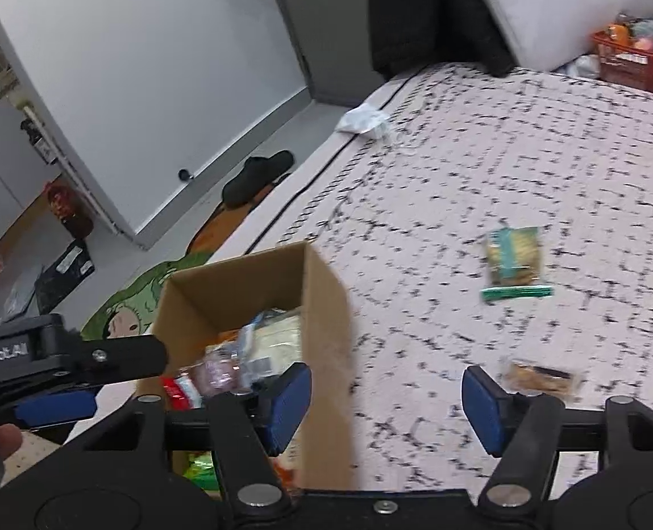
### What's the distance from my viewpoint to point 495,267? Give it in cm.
roughly 35.3 centimetres

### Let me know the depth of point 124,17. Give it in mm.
roughly 1045 millimetres

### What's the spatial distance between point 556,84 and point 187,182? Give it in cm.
roughly 124.4 centimetres

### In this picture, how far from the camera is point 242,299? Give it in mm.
roughly 401 millimetres

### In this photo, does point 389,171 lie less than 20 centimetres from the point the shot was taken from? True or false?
false

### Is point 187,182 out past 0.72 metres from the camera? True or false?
true

